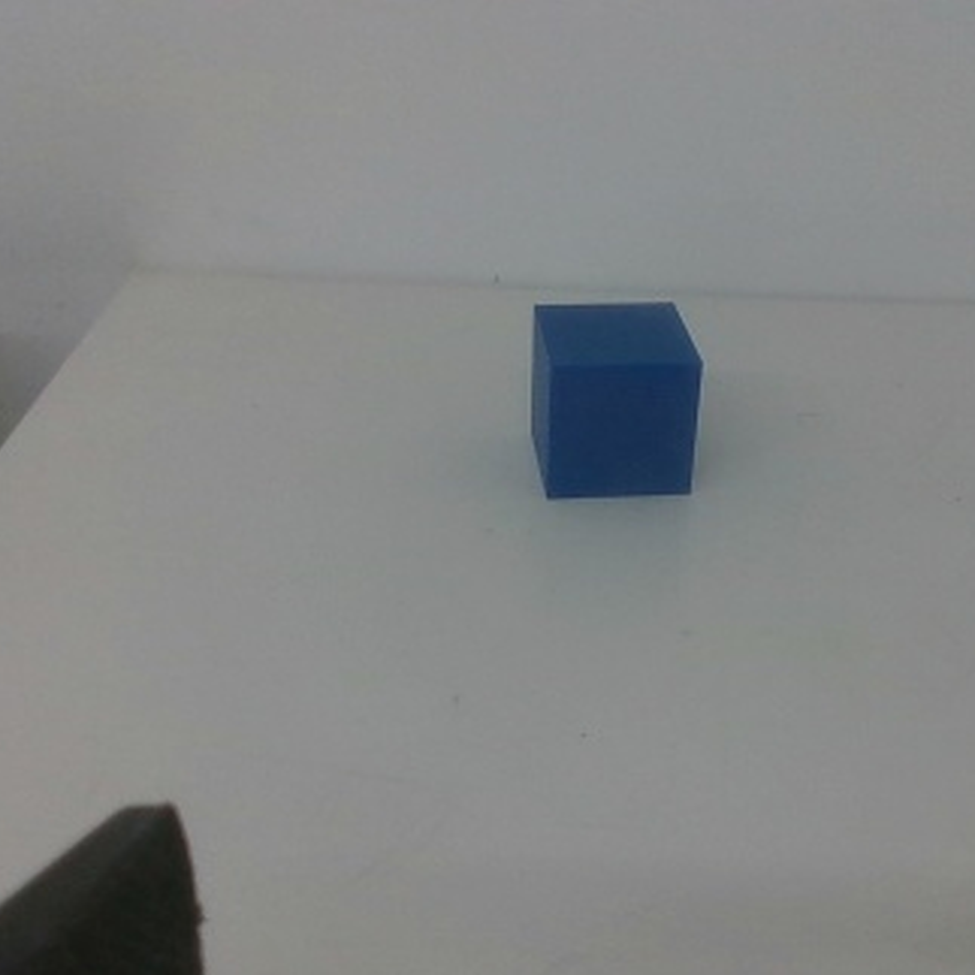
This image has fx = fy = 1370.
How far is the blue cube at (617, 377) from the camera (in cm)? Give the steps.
True size ≈ 6.6 cm
Opposite edges: (617, 306), (617, 493)
Size in pixels = 493 − 306 = 187 px
Depth = focal length × true size / size in pixels = 1370 × 6.6 / 187 = 48.4 cm
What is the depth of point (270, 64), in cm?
58.0
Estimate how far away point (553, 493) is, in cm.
47.3
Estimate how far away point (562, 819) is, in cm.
34.2
